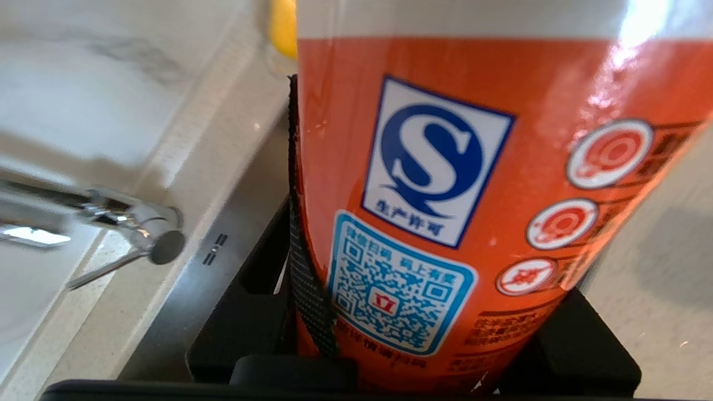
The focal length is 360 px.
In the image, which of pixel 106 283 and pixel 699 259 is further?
pixel 106 283

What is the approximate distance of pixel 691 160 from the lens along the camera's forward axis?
30.9 centimetres

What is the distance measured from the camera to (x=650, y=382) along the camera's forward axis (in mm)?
273

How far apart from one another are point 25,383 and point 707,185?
0.80 m

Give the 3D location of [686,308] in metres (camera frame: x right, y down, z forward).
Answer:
(0.258, 0.080, 0.278)

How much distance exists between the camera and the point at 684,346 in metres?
0.27

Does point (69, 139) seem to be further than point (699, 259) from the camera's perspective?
Yes

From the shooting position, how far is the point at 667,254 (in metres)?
0.29

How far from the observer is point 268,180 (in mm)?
522

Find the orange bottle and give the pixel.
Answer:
(446, 195)

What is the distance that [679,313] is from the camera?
279 millimetres

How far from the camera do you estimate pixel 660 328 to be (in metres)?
0.28

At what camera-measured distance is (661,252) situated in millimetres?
295

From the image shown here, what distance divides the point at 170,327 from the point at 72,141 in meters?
0.27

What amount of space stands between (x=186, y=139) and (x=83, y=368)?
13.67 inches

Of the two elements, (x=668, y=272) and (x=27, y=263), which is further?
(x=27, y=263)

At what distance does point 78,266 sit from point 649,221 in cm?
64.3

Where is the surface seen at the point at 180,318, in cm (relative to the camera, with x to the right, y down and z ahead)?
(-24.8, 15.8, 50.4)
